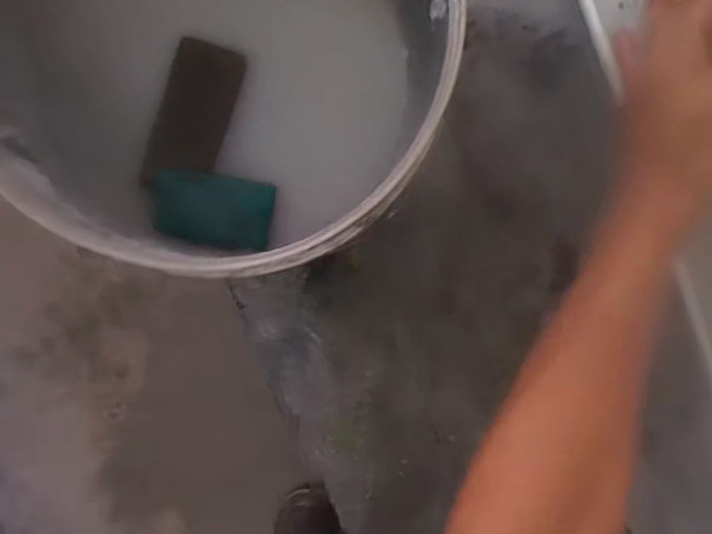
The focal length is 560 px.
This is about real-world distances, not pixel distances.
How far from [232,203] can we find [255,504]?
2.684 feet

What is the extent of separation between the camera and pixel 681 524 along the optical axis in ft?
3.66

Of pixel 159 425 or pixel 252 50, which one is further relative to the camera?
pixel 159 425

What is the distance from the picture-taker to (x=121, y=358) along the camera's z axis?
988mm

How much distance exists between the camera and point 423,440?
629mm

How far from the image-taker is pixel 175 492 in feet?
3.33

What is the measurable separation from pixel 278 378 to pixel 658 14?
0.47 m

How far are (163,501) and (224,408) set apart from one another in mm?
192

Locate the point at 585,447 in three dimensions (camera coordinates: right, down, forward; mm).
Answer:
(115, 91, 280)

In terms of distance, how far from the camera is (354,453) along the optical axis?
0.62 m

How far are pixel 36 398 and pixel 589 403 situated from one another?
104.1 cm

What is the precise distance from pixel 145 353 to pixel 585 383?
2.944 feet

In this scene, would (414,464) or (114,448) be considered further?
(114,448)

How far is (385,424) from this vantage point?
623 mm

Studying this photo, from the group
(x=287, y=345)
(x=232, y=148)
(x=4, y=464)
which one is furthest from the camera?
(x=4, y=464)

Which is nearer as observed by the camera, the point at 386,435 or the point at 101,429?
the point at 386,435

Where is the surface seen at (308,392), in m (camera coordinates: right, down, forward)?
(-0.052, 0.138, 0.612)

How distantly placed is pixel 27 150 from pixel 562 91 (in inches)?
37.43

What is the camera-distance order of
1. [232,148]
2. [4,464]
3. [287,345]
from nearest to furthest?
1. [232,148]
2. [287,345]
3. [4,464]

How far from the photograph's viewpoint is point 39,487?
99.7 centimetres

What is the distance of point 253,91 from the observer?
445mm

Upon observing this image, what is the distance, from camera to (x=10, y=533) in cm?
96.4

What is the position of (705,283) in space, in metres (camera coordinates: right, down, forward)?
(0.303, 0.014, 0.484)
